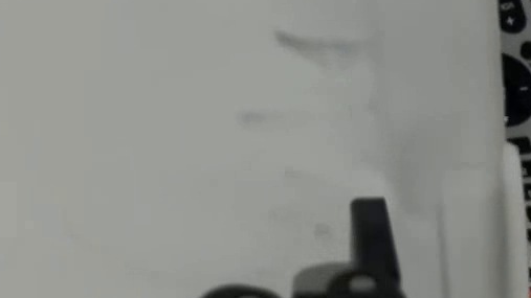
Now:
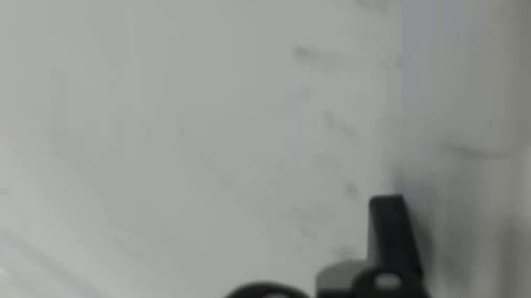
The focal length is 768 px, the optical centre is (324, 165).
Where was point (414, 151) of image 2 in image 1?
moved
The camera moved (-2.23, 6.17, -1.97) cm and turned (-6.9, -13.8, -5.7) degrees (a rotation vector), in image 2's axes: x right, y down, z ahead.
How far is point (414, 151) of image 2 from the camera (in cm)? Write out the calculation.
Same point in image 1: it moved, so can't triangulate
Depth ≈ 15.6 cm
